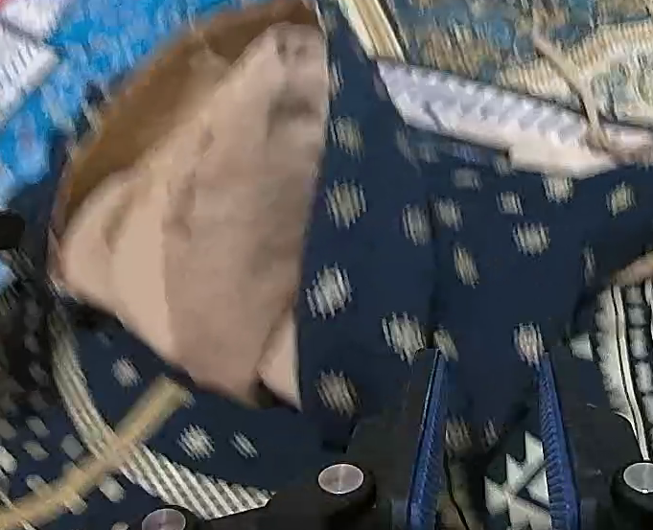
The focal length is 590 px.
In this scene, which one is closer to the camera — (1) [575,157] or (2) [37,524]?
(2) [37,524]

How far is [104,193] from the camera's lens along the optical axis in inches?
11.10

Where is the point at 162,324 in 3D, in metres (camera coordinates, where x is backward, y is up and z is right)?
(-0.227, -0.024, -0.066)

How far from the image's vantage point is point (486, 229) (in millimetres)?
205

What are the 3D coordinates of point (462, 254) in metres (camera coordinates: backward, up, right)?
(-0.202, 0.004, 0.048)

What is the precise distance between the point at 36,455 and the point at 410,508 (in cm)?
23.0

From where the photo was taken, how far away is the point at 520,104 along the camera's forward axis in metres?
0.274

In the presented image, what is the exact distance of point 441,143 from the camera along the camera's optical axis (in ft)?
0.926

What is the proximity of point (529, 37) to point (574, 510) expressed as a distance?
27.9cm

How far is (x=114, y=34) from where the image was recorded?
465 millimetres

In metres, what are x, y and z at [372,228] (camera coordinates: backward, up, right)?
(-0.183, 0.011, 0.014)

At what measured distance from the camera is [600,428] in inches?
3.44

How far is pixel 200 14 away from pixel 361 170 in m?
0.313

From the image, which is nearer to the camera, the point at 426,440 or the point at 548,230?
the point at 426,440

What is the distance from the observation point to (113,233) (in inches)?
10.61

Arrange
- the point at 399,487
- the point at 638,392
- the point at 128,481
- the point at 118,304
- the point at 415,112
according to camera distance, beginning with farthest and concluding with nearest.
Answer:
1. the point at 415,112
2. the point at 118,304
3. the point at 128,481
4. the point at 638,392
5. the point at 399,487

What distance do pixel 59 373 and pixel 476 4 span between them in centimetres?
30.1

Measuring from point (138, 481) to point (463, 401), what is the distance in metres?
0.134

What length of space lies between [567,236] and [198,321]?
135mm

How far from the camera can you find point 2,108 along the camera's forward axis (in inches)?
17.17

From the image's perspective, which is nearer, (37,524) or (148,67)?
(37,524)

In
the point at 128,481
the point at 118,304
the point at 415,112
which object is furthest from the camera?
the point at 415,112

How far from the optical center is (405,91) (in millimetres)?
302
